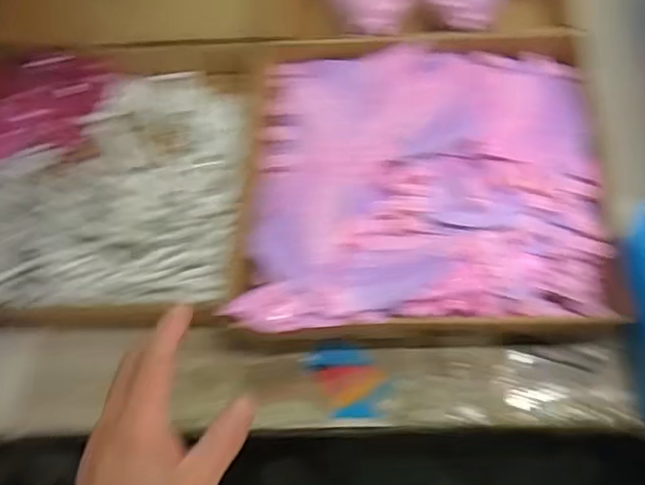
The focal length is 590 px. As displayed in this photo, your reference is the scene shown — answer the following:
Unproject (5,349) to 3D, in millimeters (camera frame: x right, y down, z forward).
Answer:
(-329, 111, 688)

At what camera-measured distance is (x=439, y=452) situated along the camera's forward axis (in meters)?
1.31

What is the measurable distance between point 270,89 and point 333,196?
186 mm

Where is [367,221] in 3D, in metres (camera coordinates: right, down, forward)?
(0.048, -0.023, 0.611)

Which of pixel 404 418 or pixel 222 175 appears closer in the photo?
pixel 404 418

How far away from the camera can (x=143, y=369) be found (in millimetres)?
346

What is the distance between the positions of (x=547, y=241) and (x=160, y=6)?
2.092 ft

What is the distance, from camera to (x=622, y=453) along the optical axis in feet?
3.57

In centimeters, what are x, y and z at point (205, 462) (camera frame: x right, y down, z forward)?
(-6.2, 12.1, 34.4)

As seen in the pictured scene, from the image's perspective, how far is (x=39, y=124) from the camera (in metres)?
0.78

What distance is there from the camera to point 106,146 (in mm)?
782

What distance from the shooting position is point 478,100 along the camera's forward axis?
2.130 ft

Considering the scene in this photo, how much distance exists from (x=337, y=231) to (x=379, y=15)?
291 millimetres

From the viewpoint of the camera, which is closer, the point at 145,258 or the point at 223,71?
the point at 145,258

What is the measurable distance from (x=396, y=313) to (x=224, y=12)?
558 mm

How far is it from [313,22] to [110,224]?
0.35m

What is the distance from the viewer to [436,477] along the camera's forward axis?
1307 mm

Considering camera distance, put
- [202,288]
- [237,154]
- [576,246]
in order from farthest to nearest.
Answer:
[237,154] > [202,288] > [576,246]

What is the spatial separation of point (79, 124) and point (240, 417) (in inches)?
21.95

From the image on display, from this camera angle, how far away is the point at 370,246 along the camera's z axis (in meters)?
0.60

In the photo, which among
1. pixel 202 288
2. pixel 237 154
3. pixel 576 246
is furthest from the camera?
pixel 237 154

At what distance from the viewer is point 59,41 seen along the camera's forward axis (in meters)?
0.83

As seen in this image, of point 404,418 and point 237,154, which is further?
point 237,154
